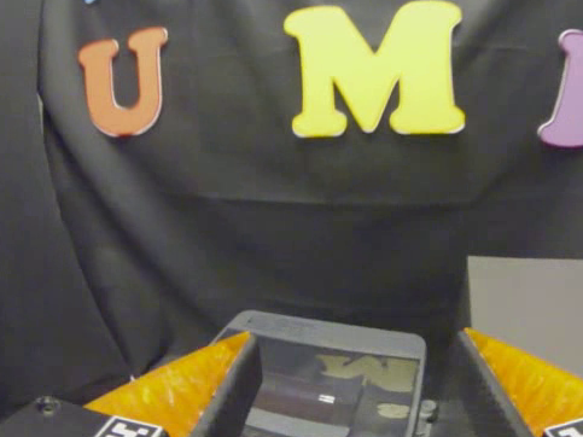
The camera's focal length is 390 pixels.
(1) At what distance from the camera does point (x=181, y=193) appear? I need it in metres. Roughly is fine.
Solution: approx. 0.57 m
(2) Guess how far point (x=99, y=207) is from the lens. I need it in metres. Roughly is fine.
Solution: approx. 0.67 m
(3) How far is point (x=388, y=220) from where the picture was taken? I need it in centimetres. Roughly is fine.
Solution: approx. 46 cm
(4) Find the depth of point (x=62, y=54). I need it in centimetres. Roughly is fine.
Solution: approx. 53 cm
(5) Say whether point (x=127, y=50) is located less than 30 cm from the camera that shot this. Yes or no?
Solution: no
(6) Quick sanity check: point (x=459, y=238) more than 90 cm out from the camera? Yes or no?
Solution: no
